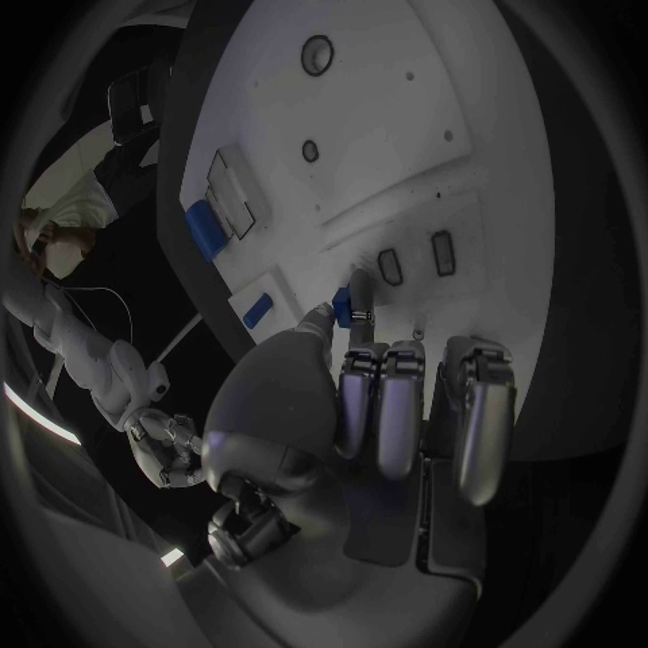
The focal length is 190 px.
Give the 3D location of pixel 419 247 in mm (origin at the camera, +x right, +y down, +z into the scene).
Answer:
(56, -38, 102)

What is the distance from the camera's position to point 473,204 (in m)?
0.07

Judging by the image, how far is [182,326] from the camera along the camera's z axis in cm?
98.9

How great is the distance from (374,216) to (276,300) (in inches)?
5.33

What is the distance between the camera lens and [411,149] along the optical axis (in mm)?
73

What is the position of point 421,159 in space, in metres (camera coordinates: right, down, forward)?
(0.049, -0.069, 0.073)

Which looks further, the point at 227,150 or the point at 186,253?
the point at 186,253

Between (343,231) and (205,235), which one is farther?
(205,235)

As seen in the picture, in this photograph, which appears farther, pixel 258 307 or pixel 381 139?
pixel 258 307

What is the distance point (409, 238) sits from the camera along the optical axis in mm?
102

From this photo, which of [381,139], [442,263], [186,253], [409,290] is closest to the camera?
[381,139]

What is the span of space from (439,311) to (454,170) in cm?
8.0

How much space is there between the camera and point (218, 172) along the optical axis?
0.418 ft

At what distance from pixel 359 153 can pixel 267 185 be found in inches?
3.51

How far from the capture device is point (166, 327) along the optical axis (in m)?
0.91

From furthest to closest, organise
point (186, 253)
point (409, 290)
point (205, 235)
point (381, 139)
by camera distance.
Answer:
point (186, 253) > point (205, 235) > point (409, 290) > point (381, 139)

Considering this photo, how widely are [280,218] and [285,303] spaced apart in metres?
0.08

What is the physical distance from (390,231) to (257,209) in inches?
4.44

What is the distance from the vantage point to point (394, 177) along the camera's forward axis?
0.281ft

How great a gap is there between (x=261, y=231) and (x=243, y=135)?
79 mm

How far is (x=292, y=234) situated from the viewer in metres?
0.16

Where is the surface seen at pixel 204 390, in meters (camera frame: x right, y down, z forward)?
(-0.840, 0.358, 1.071)

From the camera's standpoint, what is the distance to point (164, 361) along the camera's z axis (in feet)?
2.90
